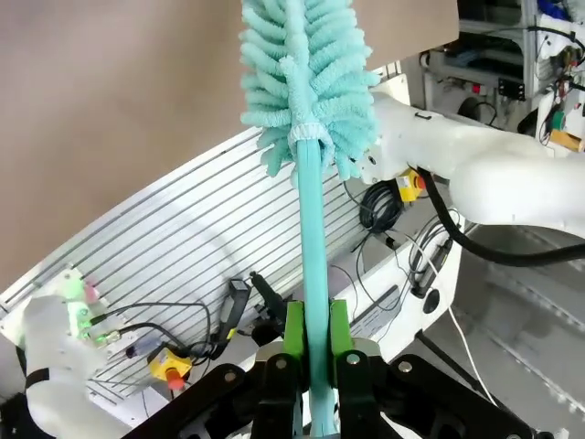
Along the camera's viewing axis, the point at (350, 206) is 83.6 centimetres out.
Along the camera's viewing axis, the point at (47, 51) is 25.1 centimetres out.
Along the camera's viewing axis, the point at (112, 257) is 55.0 centimetres out.
Along the camera's viewing axis, the point at (23, 170) is 29.3 centimetres out.
Along the camera's viewing axis, the point at (409, 254) is 88.6 centimetres out.
Along the camera's viewing axis, the point at (42, 331) is 43.1 centimetres out.
The distance from the camera to the point at (273, 225) is 73.1 centimetres.
The Euclidean distance from the point at (273, 225) to the point at (409, 254) measures 40.2 centimetres.
